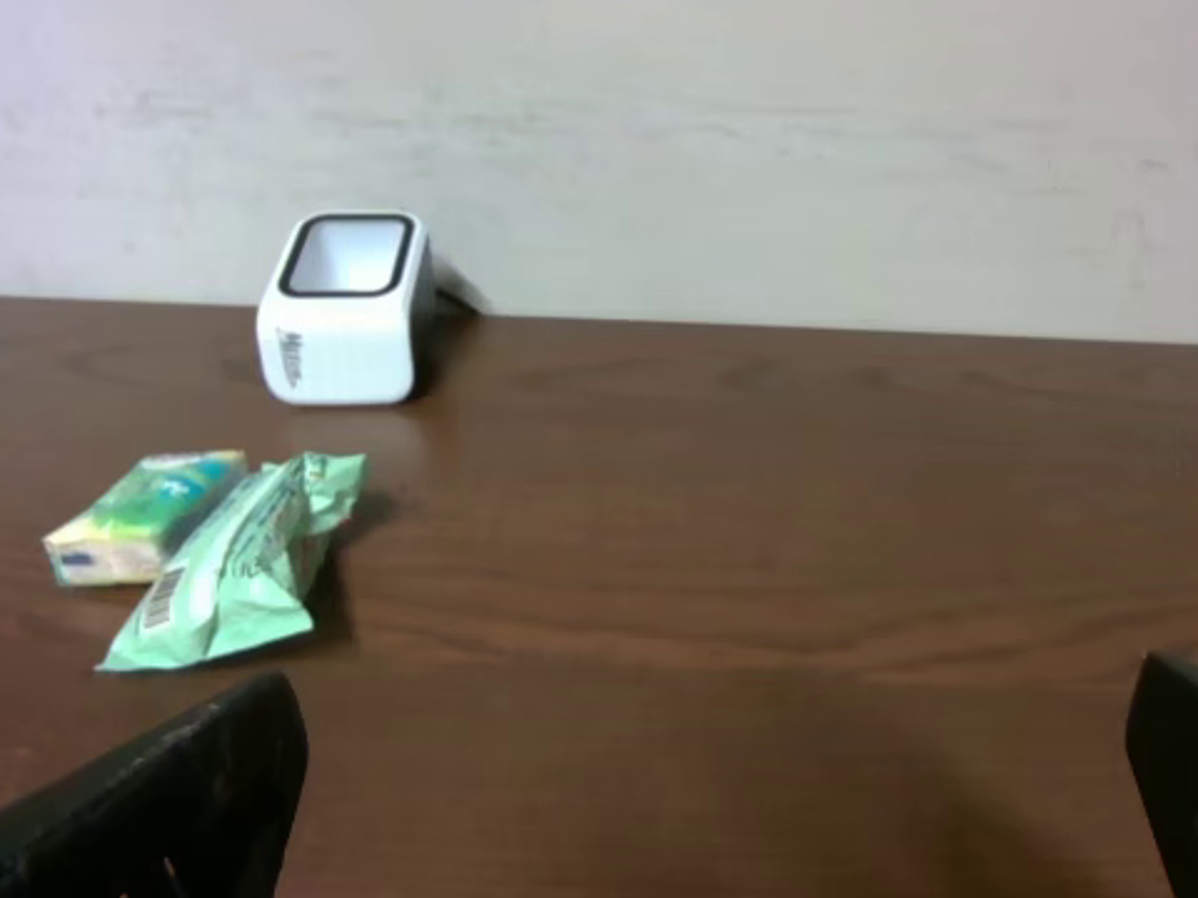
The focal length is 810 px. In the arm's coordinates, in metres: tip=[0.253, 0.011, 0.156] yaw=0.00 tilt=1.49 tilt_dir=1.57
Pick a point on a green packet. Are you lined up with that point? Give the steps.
Green packet: at (223, 599)
Where the gripper would land if it went straight down: below the picture
Error right in the picture ≈ -0.176 m
Error up in the picture ≈ 0.165 m
Picture right, in the arm's axes = (cos(yaw), sin(yaw)) = (cos(0.00), sin(0.00)) = (1.000, 0.000)
Picture up, in the arm's axes = (-sin(yaw), cos(yaw)) = (0.000, 1.000)
Move = error right × picture right + error up × picture up = -0.176 × (1.000, 0.000) + 0.165 × (0.000, 1.000) = (-0.176, 0.165) m
Goal = tip + move = (0.253, 0.011) + (-0.176, 0.165) = (0.077, 0.176) m
Length of the move = √((-0.176)² + 0.165²) = 0.241 m
Lined up (within 0.02 m)? 0.241 ≥ 0.02, so no
